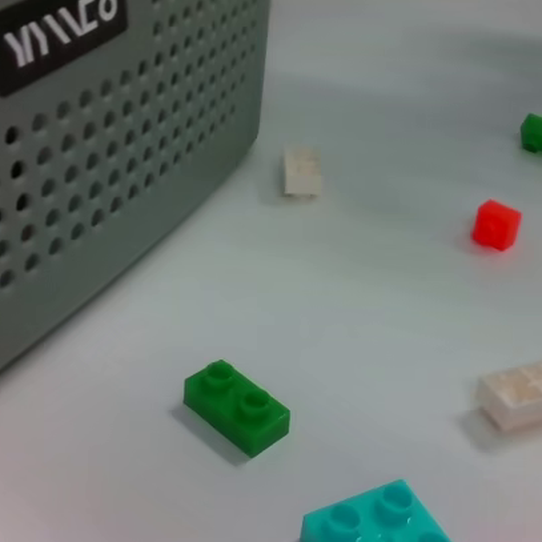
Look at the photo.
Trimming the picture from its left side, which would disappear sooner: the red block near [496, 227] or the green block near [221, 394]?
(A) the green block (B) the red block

A

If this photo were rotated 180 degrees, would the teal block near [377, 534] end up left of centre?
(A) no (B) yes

B

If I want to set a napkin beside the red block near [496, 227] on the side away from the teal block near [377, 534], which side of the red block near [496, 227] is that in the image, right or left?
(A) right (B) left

A

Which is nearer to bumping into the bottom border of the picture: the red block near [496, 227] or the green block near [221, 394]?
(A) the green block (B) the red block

A

